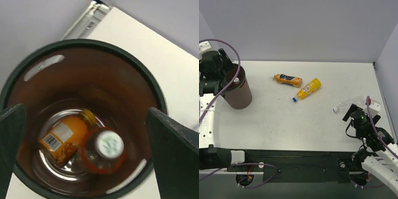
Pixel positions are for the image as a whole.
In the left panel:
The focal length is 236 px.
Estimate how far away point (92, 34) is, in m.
0.600
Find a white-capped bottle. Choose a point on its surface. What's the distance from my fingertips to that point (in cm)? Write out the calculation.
Where the fingertips would meet: at (84, 111), depth ≈ 14.9 cm
White-capped bottle: at (104, 146), depth ≈ 27.3 cm
Ahead = object depth − fingertip depth = 27.3 − 14.9 = 12.4 cm
Right of the fingertips ≈ 2.0 cm
Down from the fingertips ≈ 5.5 cm
Straight-line distance = √(ahead² + right² + down²) = √(12.4² + 2.0² + 5.5²) = 13.7 cm
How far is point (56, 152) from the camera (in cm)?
41.2
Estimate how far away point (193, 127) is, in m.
0.533
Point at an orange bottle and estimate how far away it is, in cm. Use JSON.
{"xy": [60, 138], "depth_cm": 41.7}
